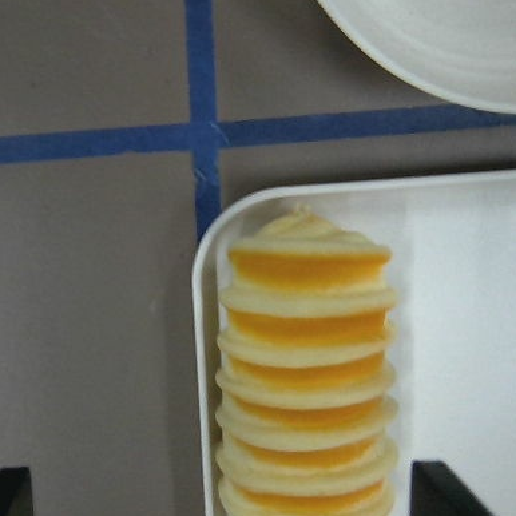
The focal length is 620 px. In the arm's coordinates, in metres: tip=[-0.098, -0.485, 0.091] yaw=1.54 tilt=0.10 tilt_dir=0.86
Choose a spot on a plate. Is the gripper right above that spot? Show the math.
Plate: at (481, 19)
Going straight down, the gripper lands at: (182, 356)
Error right in the picture ~ 0.110 m
Error up in the picture ~ 0.126 m
Picture right, in the arm's axes = (cos(yaw), sin(yaw)) = (cos(1.54), sin(1.54)) = (0.031, 1.000)
Picture up, in the arm's axes = (-sin(yaw), cos(yaw)) = (-1.000, 0.031)
Move = error right * picture right + error up * picture up = 0.110 * (0.031, 1.000) + 0.126 * (-1.000, 0.031) = (-0.123, 0.114) m
Target = tip + move = (-0.098, -0.485) + (-0.123, 0.114) = (-0.221, -0.371) m
Distance to move = sqrt((-0.123)**2 + 0.114**2) = 0.168 m
Lined up (within 0.02 m)? 0.168 >= 0.02, so no
